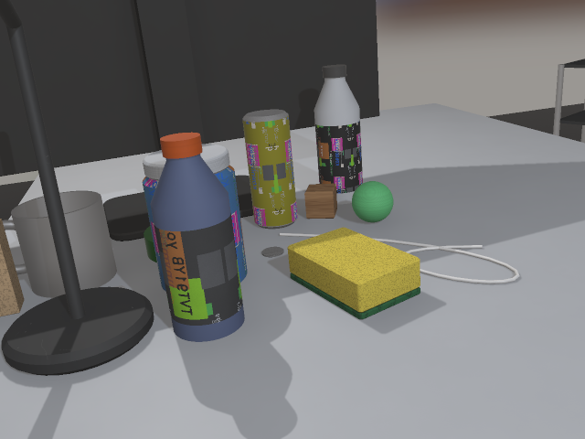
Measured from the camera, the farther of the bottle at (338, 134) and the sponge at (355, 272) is the bottle.
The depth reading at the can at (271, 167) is 64.5 centimeters.
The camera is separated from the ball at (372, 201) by 63.8 centimeters.
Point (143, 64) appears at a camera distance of 70.1 centimeters.
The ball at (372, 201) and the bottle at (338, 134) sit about 11.4 centimeters from each other.
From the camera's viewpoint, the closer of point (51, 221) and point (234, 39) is point (51, 221).
